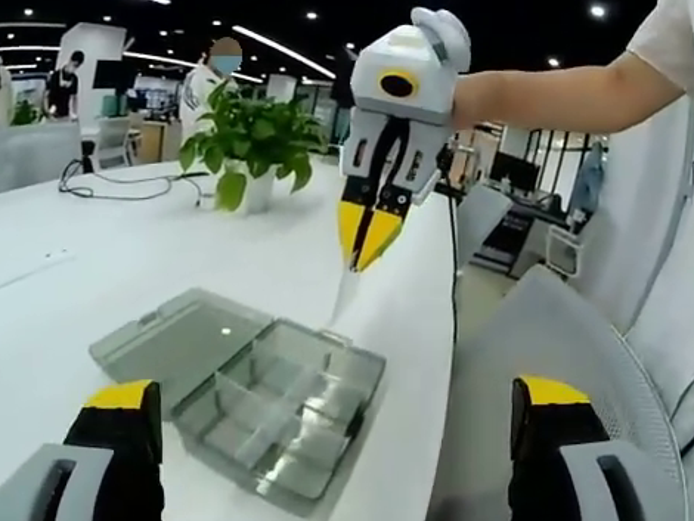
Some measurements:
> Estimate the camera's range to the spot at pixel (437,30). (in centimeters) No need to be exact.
About 16 centimeters.
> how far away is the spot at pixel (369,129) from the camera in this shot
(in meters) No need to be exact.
About 0.23 meters.
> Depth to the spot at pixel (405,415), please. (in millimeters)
About 276 millimeters.
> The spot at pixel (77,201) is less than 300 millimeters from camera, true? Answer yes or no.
No.
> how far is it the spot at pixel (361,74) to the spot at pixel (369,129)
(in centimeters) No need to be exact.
About 5 centimeters.
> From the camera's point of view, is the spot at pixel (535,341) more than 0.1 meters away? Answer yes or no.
Yes.
